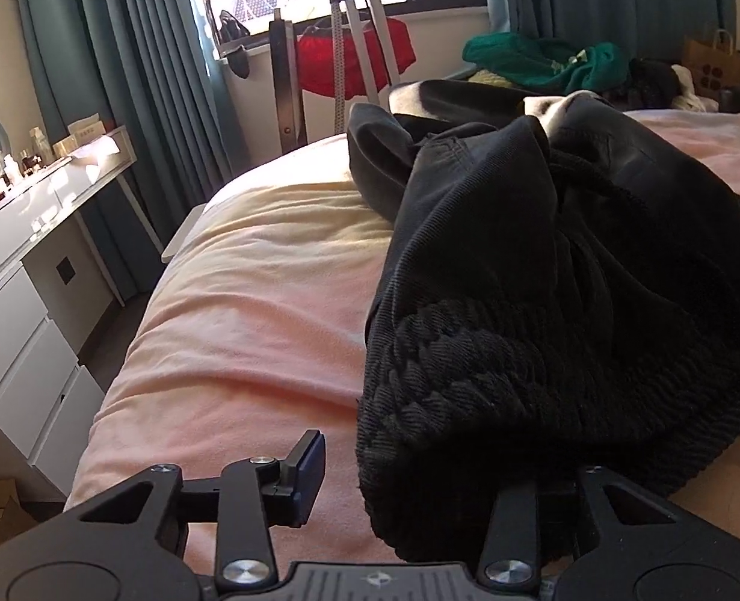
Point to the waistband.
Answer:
[435, 384]

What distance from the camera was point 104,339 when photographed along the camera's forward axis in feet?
5.388

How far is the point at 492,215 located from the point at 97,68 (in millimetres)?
1982

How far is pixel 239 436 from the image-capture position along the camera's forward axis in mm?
239

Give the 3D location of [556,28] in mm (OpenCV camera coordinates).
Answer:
(714, -1084, 1418)

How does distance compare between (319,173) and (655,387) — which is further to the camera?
(319,173)

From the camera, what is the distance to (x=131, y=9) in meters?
1.285

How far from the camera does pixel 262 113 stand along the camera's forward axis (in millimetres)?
1643

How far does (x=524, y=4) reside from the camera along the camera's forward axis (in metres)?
1.360

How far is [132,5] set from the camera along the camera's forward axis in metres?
1.277

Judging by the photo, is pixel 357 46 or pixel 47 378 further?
pixel 357 46

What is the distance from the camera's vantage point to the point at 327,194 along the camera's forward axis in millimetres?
497

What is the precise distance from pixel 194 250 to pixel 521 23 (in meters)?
1.561

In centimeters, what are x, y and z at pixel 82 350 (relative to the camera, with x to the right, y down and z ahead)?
(-116.7, 18.0, 154.1)

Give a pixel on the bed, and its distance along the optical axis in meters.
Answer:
[231,336], 0.316 meters

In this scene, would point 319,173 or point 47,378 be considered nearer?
point 319,173

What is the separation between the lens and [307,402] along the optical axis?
9.98 inches

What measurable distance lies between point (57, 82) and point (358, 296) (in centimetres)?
191.1

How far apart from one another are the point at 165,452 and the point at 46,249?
1.702 m
